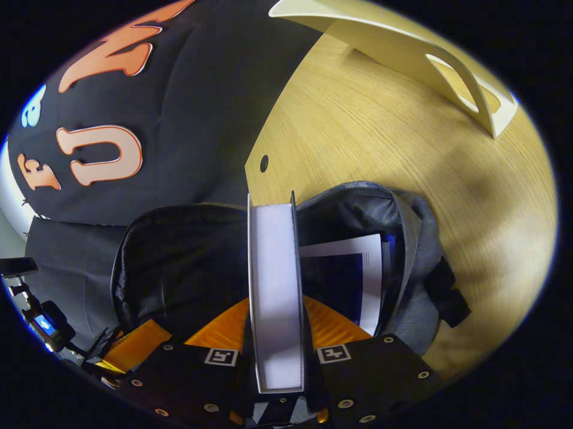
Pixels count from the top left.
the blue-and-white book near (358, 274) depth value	0.192 meters.
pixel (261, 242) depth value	0.123 meters.
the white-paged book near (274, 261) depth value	0.118 meters.
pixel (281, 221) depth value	0.129 meters.
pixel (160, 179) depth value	0.569 meters.
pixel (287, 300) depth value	0.109 meters.
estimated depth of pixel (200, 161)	0.580 meters.
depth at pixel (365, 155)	0.229 meters.
